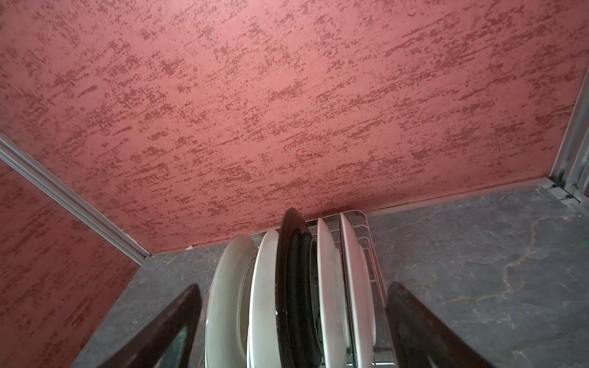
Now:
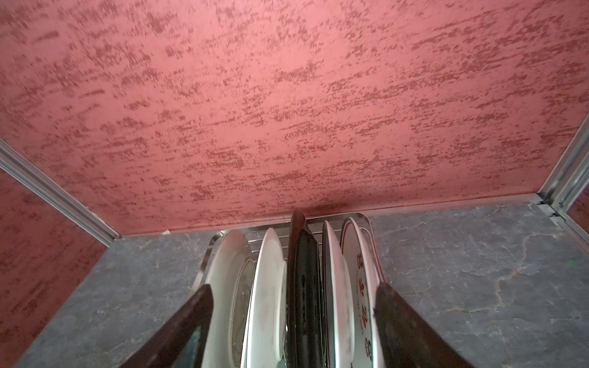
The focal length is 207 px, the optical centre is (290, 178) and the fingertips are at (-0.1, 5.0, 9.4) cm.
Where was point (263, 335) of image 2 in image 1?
[264, 323]
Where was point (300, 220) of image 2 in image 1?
[293, 217]
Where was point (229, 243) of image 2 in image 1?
[235, 246]
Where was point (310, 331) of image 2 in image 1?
[302, 315]
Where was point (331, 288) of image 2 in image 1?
[319, 274]
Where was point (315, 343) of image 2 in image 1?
[307, 325]
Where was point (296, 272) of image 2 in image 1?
[287, 264]
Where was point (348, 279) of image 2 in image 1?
[340, 270]
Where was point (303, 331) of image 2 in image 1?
[295, 314]
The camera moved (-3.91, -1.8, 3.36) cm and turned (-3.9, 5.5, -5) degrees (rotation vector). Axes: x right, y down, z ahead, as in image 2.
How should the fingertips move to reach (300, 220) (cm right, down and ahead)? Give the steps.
Match in image 1: (293, 217)
Lens distortion: small
Corrected for the turn = (293, 217) rotated by (3.9, -5.5, 5) degrees = (270, 202)
Disparity in x = 270 − 300 = -30 px
Pixels from centre = 270 − 290 = -20 px
Depth = (focal length × move right − pixels from centre × move ahead) ÷ disparity = (207 × (-3.91) − (-20) × 3.36) ÷ (-30) = (-809.37 − (-67.2)) ÷ (-30) = -742.17 ÷ (-30) = 24.7 cm
Right of the camera ≈ 1.1 cm
Down from the camera ≈ 4.6 cm
From the fingertips = (right, down, depth) − fingertips = (1.1, 4.6, 24.7) − (-0.1, 5.0, 9.4) = (1.2, -0.4, 15.3) cm
Would closing now pinch that exact spot? no
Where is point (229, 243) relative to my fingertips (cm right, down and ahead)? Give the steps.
Match in image 1: (235, 246)
Lens distortion: small
Corrected for the turn = (235, 246) rotated by (3.9, -5.5, 5) degrees = (209, 227)
Disparity in x = 209 − 229 = -20 px
Pixels from centre = 209 − 290 = -81 px
Depth = (focal length × move right − pixels from centre × move ahead) ÷ disparity = (207 × (-3.91) − (-81) × 3.36) ÷ (-20) = (-809.37 − (-272.16)) ÷ (-20) = -537.21 ÷ (-20) = 26.9 cm
Right of the camera ≈ -8.0 cm
Down from the camera ≈ 7.9 cm
From the fingertips = (right, down, depth) − fingertips = (-8.0, 7.9, 26.9) − (-0.1, 5.0, 9.4) = (-7.9, 2.9, 17.5) cm
Would closing now pinch that exact spot? no
